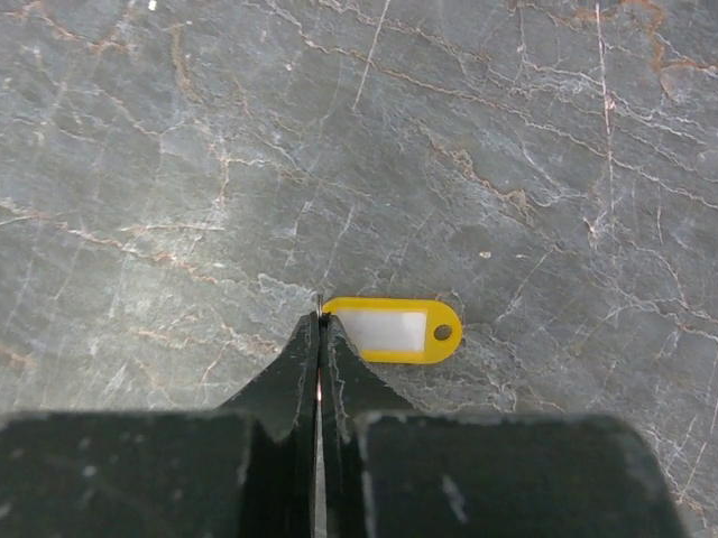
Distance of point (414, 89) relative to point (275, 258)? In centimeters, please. 8 centimeters
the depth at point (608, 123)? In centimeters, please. 17 centimeters
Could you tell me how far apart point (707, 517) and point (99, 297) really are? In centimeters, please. 22 centimeters
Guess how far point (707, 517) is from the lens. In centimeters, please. 17 centimeters
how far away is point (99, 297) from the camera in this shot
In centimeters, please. 16 centimeters
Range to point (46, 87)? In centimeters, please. 16 centimeters
